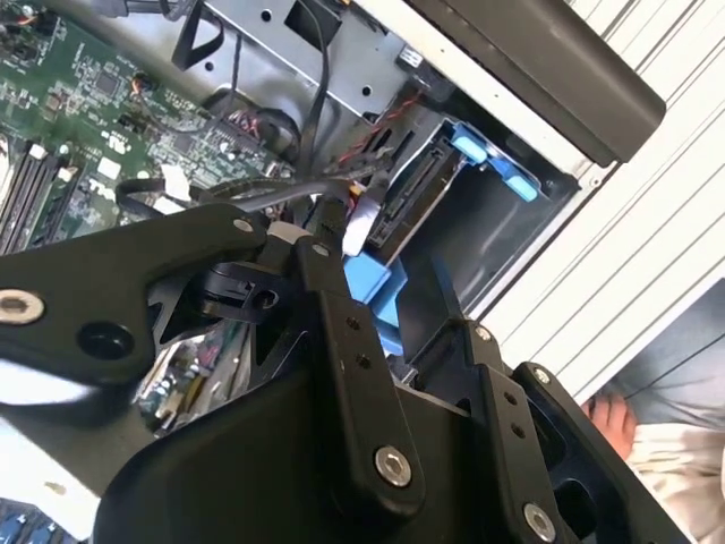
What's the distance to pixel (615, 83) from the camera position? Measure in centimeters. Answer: 18.2 centimeters
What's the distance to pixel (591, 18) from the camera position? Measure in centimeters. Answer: 32.1 centimeters
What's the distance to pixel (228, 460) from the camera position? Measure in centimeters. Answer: 6.1 centimeters
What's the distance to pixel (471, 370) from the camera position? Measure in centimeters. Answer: 10.5 centimeters
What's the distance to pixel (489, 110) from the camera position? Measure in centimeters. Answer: 18.0 centimeters
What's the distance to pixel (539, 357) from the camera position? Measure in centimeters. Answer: 45.5 centimeters
